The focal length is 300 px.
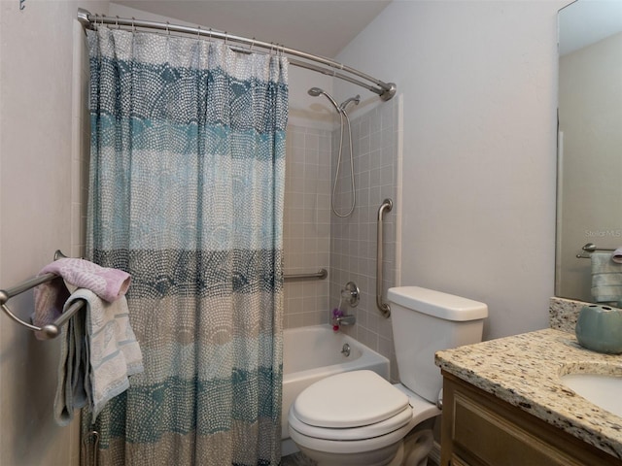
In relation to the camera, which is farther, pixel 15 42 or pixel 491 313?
pixel 491 313

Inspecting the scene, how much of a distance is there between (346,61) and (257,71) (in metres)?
1.04

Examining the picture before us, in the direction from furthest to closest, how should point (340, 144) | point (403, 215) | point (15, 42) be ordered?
point (340, 144)
point (403, 215)
point (15, 42)

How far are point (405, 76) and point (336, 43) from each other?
2.51ft

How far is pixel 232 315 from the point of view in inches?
53.7

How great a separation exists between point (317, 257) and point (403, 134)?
112cm

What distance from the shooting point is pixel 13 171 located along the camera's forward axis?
69cm

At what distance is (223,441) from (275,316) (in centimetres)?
58

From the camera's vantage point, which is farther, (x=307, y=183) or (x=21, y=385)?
(x=307, y=183)

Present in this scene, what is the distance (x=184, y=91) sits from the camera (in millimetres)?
1266

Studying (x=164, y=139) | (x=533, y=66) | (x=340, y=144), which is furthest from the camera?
(x=340, y=144)

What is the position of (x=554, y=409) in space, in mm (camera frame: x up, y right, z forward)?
(-303, 418, 518)

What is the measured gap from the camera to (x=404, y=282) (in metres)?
1.63

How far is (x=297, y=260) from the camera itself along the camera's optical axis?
2287 mm

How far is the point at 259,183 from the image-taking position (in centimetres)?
141

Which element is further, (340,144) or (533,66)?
(340,144)

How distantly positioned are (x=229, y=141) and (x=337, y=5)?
1085 mm

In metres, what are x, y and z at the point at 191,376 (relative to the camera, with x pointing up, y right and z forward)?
(-0.61, -0.51, 1.29)

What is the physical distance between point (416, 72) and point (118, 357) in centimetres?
174

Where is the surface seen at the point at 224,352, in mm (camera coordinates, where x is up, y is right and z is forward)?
(-521, -377, 1309)

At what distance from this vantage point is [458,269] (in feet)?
4.34

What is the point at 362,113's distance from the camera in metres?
1.99

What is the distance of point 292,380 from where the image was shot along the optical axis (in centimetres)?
148
